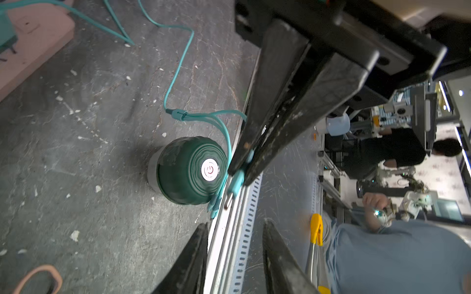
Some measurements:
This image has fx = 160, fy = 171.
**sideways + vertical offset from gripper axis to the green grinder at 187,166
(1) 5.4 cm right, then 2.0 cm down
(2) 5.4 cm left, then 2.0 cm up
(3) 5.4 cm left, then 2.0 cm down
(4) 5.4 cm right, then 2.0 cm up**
(3)

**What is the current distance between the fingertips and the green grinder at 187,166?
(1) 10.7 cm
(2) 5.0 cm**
(1)

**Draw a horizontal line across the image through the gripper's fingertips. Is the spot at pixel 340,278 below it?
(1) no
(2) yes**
(2)

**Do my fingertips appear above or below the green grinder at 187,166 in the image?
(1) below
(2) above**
(1)

